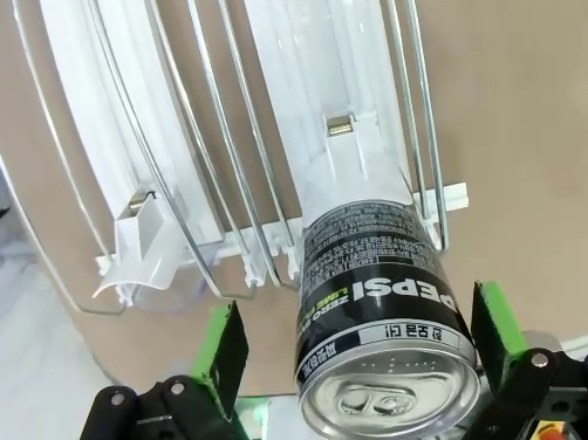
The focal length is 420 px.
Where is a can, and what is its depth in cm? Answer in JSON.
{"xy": [385, 353], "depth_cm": 10.1}
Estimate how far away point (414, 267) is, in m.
0.131
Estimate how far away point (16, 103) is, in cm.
20.7
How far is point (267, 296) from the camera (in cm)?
27.9
